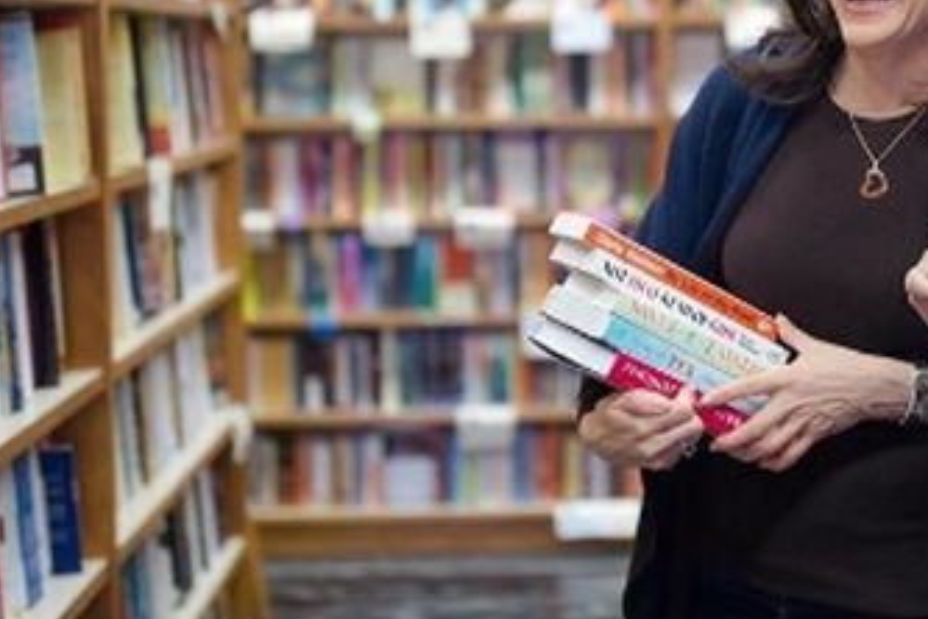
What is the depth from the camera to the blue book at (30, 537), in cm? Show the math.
Opposite edges: (24, 454), (38, 600)
Physical span parallel to the image plane ≈ 20.8 cm
Span in the image = √((38 − 24)² + (600 − 454)²) = 147 px
Focal length ≈ 1770 px
Distance from the camera = focal length × physical span ÷ span in the image = 1770 × 20.8 ÷ 147 = 250.4 cm
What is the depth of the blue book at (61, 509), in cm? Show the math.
Opposite edges: (56, 443), (67, 574)
Physical span parallel to the image plane ≈ 19.6 cm
Span in the image = √((67 − 56)² + (574 − 443)²) = 131 px
Distance from the camera = focal length × physical span ÷ span in the image = 1770 × 19.6 ÷ 131 = 264.8 cm
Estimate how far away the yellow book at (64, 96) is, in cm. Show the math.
Opposite edges: (59, 22), (67, 190)
Physical span parallel to the image plane ≈ 24.8 cm
Span in the image = √((67 − 59)² + (190 − 22)²) = 168 px
Distance from the camera = focal length × physical span ÷ span in the image = 1770 × 24.8 ÷ 168 = 261.3 cm
